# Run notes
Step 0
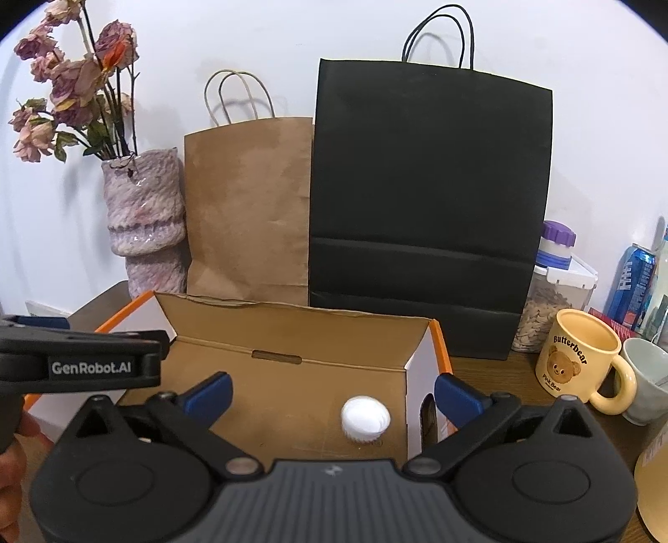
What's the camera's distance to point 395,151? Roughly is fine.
28 cm
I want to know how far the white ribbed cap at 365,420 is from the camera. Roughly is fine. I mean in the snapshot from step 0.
25 cm
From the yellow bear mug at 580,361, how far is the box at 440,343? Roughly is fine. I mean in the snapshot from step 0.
17 cm
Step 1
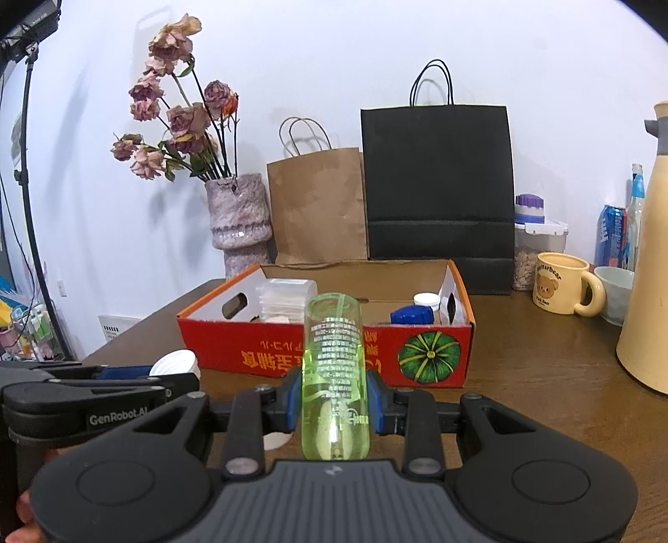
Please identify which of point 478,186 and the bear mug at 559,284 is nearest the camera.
The bear mug at 559,284
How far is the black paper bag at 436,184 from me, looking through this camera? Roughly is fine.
46 cm
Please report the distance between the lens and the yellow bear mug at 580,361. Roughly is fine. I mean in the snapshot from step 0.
25 cm
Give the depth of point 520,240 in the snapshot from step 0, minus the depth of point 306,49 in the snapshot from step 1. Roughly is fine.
-23 cm
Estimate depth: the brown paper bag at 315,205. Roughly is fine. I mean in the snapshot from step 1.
58 cm
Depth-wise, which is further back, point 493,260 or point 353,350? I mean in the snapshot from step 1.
Point 493,260
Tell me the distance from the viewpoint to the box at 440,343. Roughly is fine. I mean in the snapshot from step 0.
26 cm
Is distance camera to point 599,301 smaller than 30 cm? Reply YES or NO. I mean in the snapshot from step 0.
NO
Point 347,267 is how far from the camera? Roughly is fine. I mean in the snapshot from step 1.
51 cm
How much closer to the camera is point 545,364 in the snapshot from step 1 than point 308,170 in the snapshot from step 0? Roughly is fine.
7 cm
